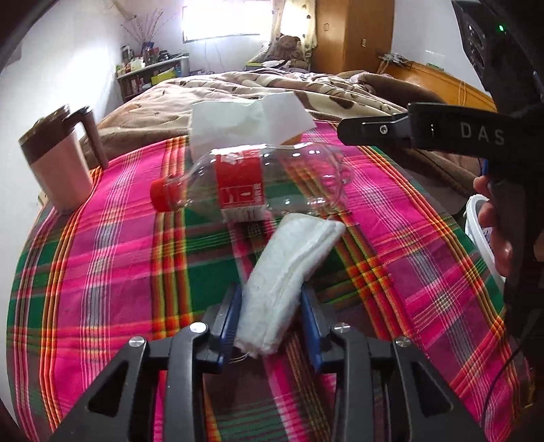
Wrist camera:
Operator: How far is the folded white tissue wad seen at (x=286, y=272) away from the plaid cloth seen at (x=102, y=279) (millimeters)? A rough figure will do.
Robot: approx. 148 millimeters
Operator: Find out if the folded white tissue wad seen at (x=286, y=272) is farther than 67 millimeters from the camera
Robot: yes
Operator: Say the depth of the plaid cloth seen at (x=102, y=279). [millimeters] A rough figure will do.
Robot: approx. 130 millimeters
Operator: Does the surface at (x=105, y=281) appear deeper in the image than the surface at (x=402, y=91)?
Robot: no
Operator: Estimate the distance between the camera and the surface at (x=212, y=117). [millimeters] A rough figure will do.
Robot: approx. 198 millimeters
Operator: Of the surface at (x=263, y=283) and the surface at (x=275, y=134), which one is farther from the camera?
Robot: the surface at (x=275, y=134)
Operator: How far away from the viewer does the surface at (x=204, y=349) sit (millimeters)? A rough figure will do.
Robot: approx. 71 millimeters
